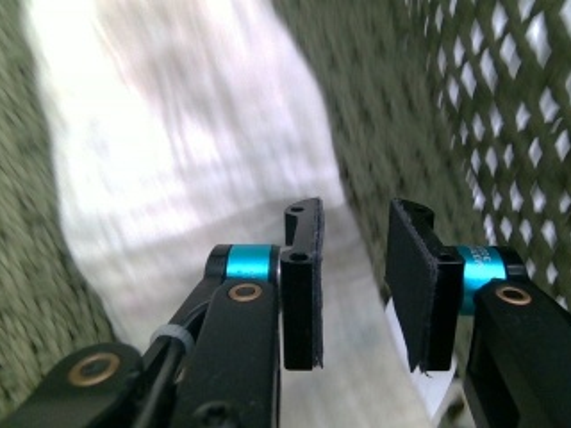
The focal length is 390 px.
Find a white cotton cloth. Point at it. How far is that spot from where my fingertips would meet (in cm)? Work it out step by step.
Where the fingertips would meet: at (350, 239), depth ~ 11.4 cm
White cotton cloth: at (182, 102), depth ~ 12.9 cm
Forward = object depth - fingertip depth = 12.9 - 11.4 = 1.5 cm
Right of the fingertips ~ -5.4 cm
Down from the fingertips ~ -4.5 cm
Distance = sqrt(forward**2 + right**2 + down**2) = sqrt(1.5**2 + (-5.4)**2 + (-4.5)**2) = 7.2 cm
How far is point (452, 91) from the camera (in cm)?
13.7
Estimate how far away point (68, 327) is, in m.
0.118
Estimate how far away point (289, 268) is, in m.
0.076
